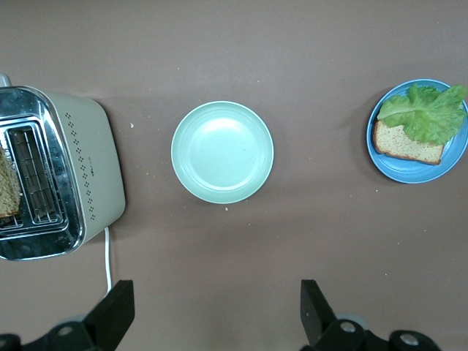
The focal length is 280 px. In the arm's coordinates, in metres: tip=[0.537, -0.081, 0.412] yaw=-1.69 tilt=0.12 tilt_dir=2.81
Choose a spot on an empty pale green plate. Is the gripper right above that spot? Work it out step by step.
Empty pale green plate: at (223, 151)
Where the gripper would land: (236, 168)
Gap right in the picture: about -0.025 m
Gap up in the picture: about 0.033 m
Picture right, in the arm's axes = (cos(yaw), sin(yaw)) = (cos(-1.69), sin(-1.69)) = (-0.119, -0.993)
Picture up, in the arm's axes = (-sin(yaw), cos(yaw)) = (0.993, -0.119)
Move = gap right * picture right + gap up * picture up = -0.025 * (-0.119, -0.993) + 0.033 * (0.993, -0.119) = (0.036, 0.021) m
Goal = tip + move = (0.537, -0.081) + (0.036, 0.021) = (0.573, -0.060) m
Length of the move = sqrt(0.036^2 + 0.021^2) = 0.042 m
Lined up (within 0.02 m)? 0.042 >= 0.02, so no
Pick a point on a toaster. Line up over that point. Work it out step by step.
Toaster: at (88, 176)
Where the gripper would land: (236, 168)
Gap right in the picture: about -0.227 m
Gap up in the picture: about 0.013 m (measured in the arm's xy plane; from this camera angle, the point appears below the landing spot)
Picture right, in the arm's axes = (cos(yaw), sin(yaw)) = (cos(-1.69), sin(-1.69)) = (-0.119, -0.993)
Picture up, in the arm's axes = (-sin(yaw), cos(yaw)) = (0.993, -0.119)
Move = gap right * picture right + gap up * picture up = -0.227 * (-0.119, -0.993) + 0.013 * (0.993, -0.119) = (0.040, 0.224) m
Goal = tip + move = (0.537, -0.081) + (0.040, 0.224) = (0.577, 0.143) m
Length of the move = sqrt(0.040^2 + 0.224^2) = 0.228 m
Lined up already (within 0.02 m)? 0.228 >= 0.02, so no
